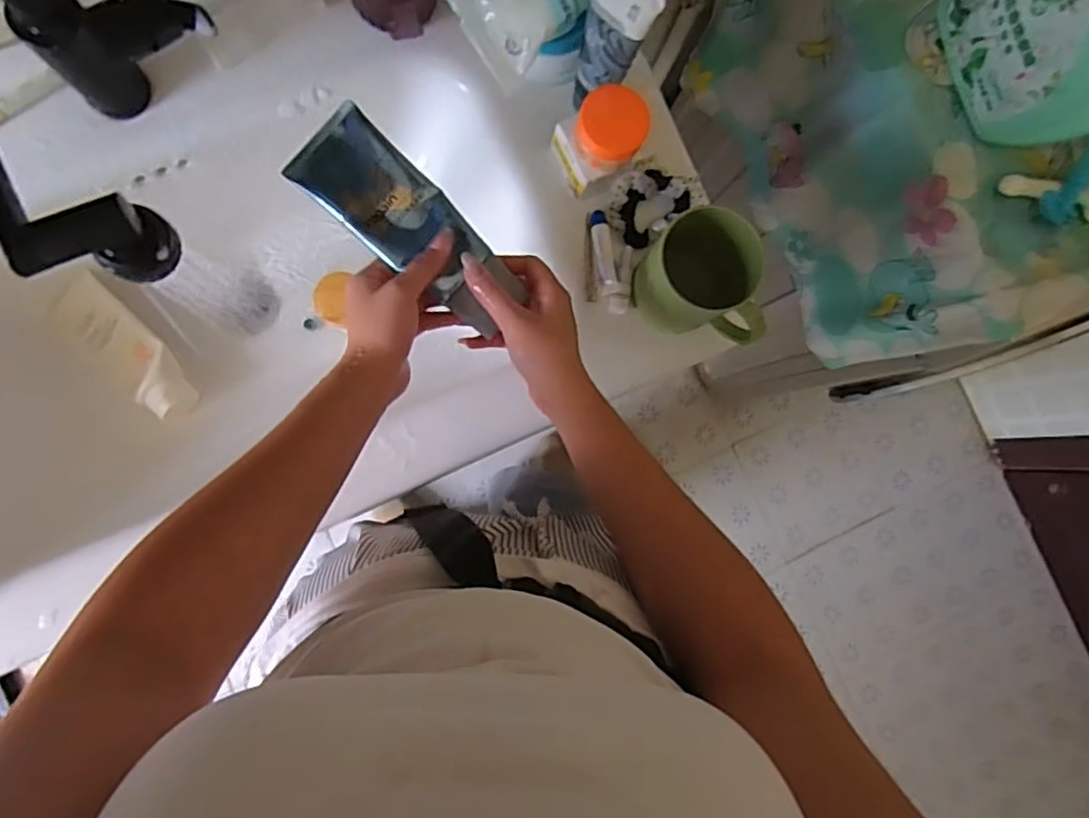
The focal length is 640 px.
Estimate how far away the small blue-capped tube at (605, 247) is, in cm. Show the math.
Edge pixels: (597, 209), (608, 295)
True span ≈ 7.9 cm
Span in the image = sqrt((608 - 597)^2 + (295 - 209)^2) = 87 px
Depth = focal length * true span / span in the image = 640 * 7.9 / 87 = 58.1 cm
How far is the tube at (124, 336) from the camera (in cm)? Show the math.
Edge pixels: (62, 292), (187, 411)
True span ≈ 16.9 cm
Span in the image = sqrt((187 - 62)^2 + (411 - 292)^2) = 173 px
Depth = focal length * true span / span in the image = 640 * 16.9 / 173 = 62.5 cm
